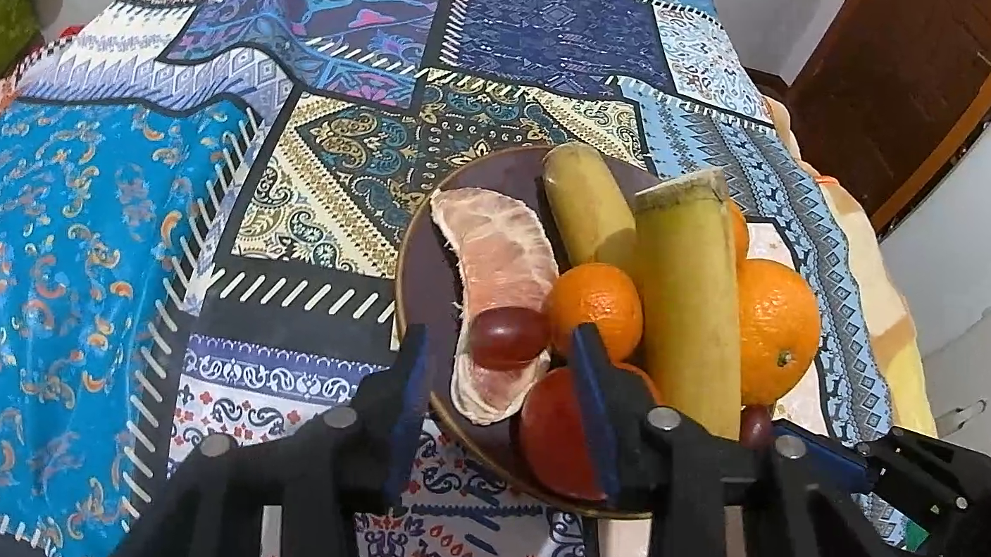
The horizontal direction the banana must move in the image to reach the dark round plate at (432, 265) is left.
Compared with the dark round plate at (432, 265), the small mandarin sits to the right in the photo.
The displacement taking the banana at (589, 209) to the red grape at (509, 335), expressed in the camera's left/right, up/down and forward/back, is 0.036m to the left, 0.043m down and 0.054m back.
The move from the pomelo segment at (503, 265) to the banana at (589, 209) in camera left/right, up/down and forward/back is 0.038m to the right, 0.023m up and 0.024m forward.
